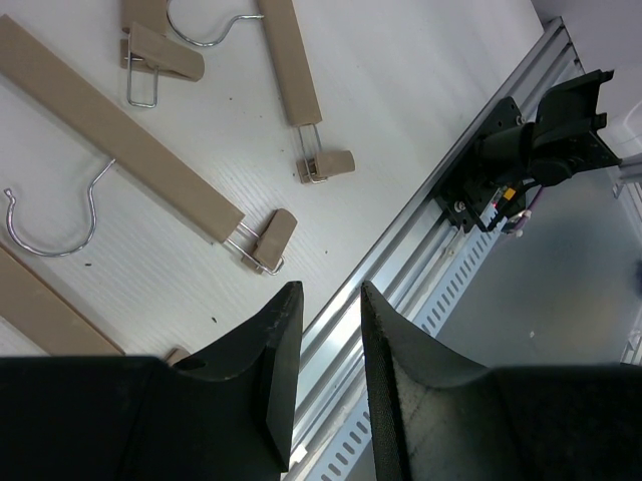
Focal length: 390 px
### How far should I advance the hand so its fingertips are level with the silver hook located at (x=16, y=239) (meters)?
0.069 m

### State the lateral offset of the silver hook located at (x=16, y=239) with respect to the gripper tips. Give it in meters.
Left by 0.190 m

